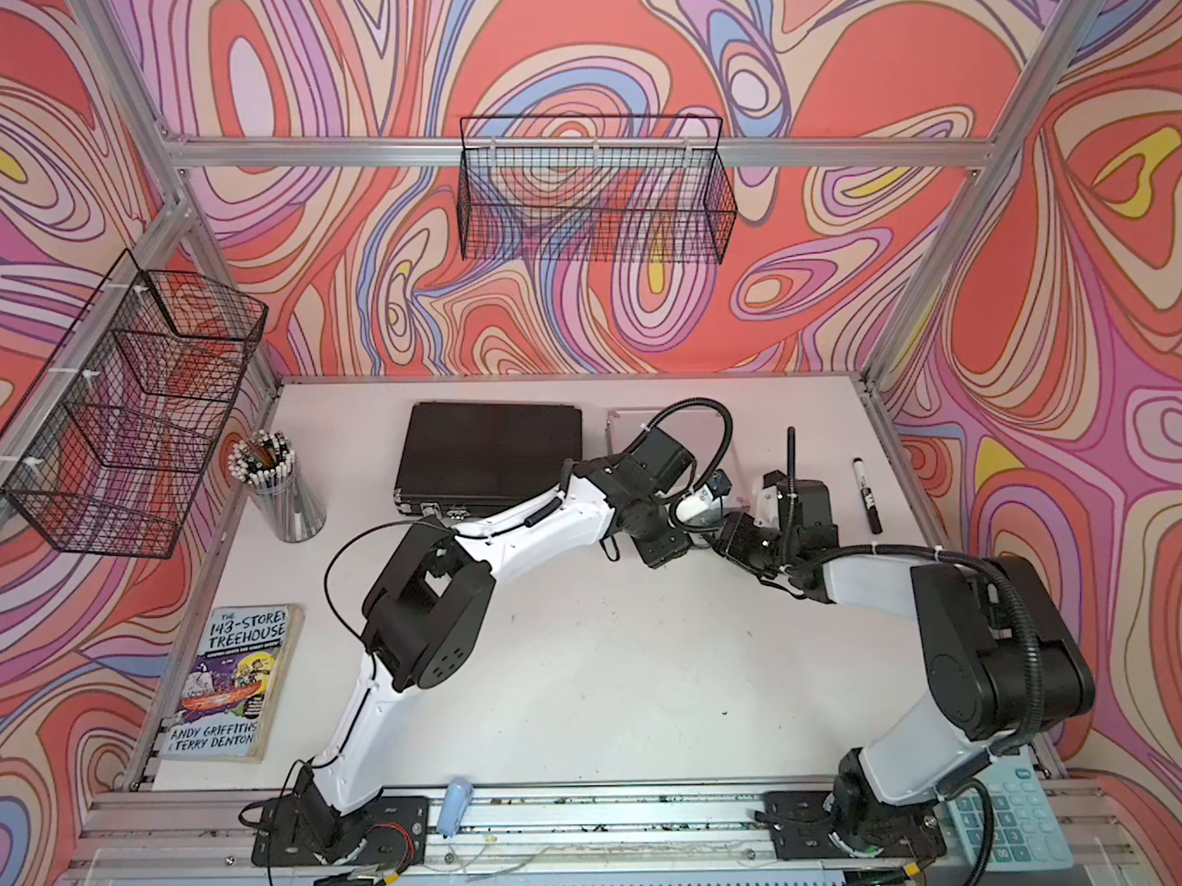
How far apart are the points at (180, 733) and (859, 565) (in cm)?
83.4
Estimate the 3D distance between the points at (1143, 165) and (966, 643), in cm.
61.5
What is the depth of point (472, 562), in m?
0.54
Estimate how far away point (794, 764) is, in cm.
80.1
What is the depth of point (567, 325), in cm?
117.5
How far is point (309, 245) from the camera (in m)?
1.04
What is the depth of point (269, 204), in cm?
97.7
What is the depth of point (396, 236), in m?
1.03
